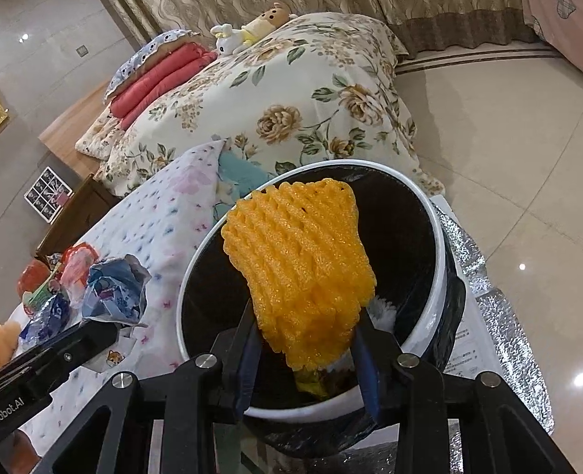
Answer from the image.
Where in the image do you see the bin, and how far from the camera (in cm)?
(430, 212), 15.6 cm
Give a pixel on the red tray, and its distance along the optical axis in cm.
Not visible.
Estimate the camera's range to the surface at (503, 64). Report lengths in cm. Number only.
98.7
